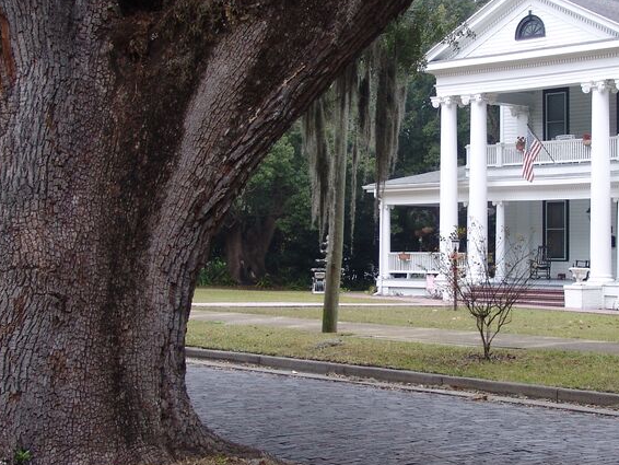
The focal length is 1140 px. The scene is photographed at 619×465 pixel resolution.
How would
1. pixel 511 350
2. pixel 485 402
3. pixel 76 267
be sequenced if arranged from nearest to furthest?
pixel 76 267, pixel 485 402, pixel 511 350

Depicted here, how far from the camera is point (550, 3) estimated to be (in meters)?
30.8

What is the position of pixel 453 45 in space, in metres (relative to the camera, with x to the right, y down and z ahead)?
(2.66, -3.46, 20.91)

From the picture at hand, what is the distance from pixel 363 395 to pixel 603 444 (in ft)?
12.2

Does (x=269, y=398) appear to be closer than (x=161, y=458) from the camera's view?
No

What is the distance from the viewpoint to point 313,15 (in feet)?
19.5

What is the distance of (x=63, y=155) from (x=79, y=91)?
34 centimetres

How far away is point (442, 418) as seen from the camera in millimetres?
10998

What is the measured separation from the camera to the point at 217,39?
19.5ft

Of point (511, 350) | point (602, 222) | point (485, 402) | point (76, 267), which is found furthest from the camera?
point (602, 222)

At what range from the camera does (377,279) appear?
3799 centimetres

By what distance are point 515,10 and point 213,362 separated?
1873 centimetres

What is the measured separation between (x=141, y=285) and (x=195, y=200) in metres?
0.51

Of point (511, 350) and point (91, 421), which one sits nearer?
point (91, 421)

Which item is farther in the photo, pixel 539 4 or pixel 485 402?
pixel 539 4

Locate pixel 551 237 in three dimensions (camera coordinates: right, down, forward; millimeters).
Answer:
(7565, 176, 35245)

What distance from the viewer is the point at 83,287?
5792mm

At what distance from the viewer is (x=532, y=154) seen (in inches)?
1230

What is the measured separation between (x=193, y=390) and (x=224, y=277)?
3336cm

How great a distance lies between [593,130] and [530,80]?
2.55m

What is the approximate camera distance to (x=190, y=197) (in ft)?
19.5

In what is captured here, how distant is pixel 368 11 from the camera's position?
6.06 meters

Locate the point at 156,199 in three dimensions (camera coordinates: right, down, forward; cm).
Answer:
(-78, -17, 593)
